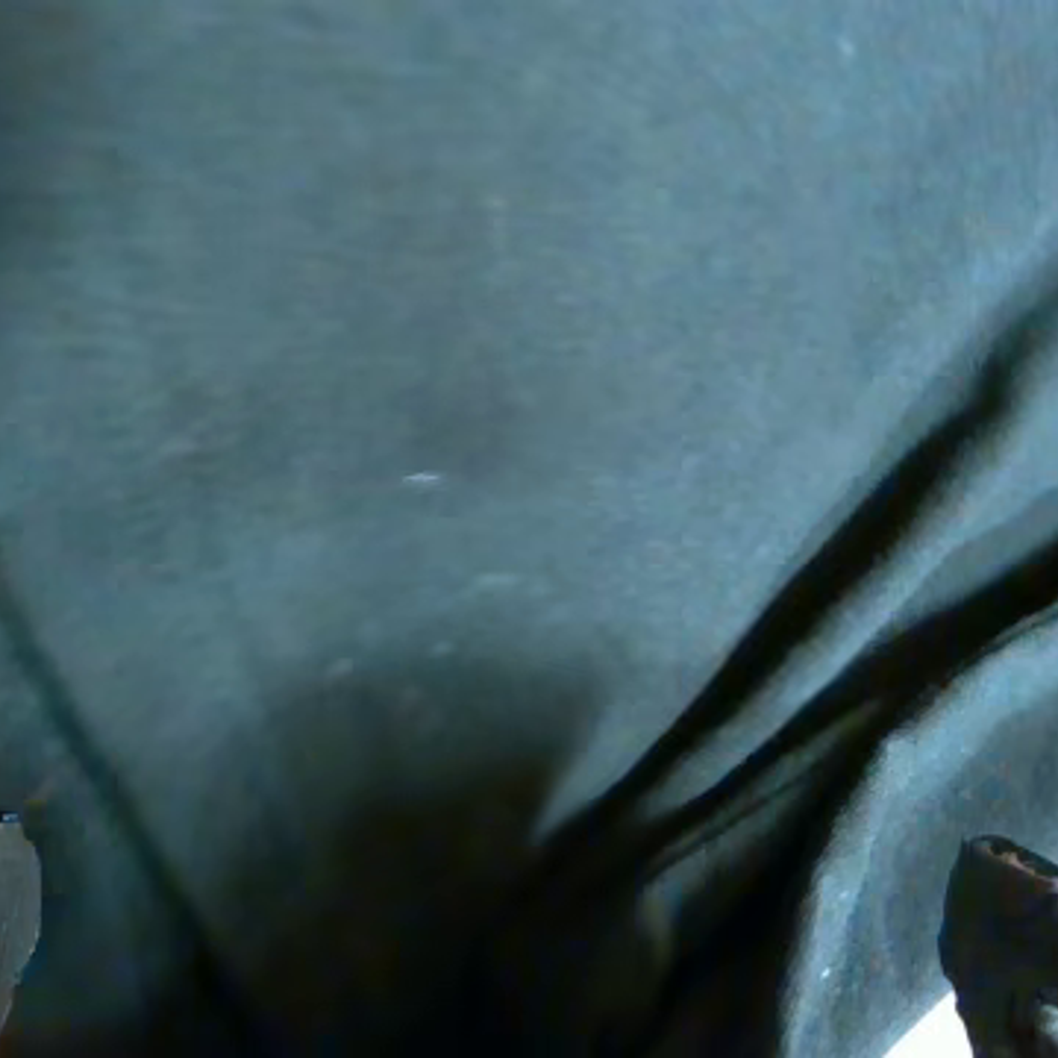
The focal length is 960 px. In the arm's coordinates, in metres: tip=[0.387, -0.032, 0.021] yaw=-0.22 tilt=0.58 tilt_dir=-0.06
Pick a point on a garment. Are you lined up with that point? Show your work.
Garment: pixel (595, 465)
Spot straight below the gripper: (354, 721)
Error right in the picture ≈ 0.037 m
Error up in the picture ≈ 0.028 m
Picture right, in the arm's axes = (cos(yaw), sin(yaw)) = (cos(-0.22), sin(-0.22)) = (0.976, -0.218)
Picture up, in the arm's axes = (-sin(yaw), cos(yaw)) = (0.218, 0.976)
Move = error right × picture right + error up × picture up = 0.037 × (0.976, -0.218) + 0.028 × (0.218, 0.976) = (0.042, 0.019) m
New position = tip + move = (0.387, -0.032) + (0.042, 0.019) = (0.429, -0.013) m
Distance to move = √(0.042² + 0.019²) = 0.046 m
Lined up (within 0.02 m)? 0.046 ≥ 0.02, so no
